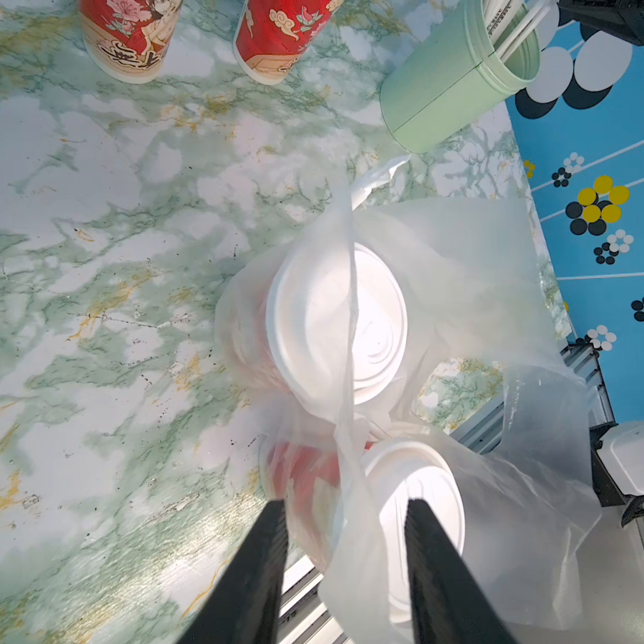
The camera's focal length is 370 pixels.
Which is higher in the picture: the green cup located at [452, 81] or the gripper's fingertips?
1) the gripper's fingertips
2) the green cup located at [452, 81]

2) the green cup located at [452, 81]

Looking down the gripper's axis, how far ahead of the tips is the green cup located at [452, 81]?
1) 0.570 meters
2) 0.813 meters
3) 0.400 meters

3) 0.400 meters

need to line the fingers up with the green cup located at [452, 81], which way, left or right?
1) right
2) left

1) right

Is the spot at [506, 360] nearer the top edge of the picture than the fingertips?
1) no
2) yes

2) yes

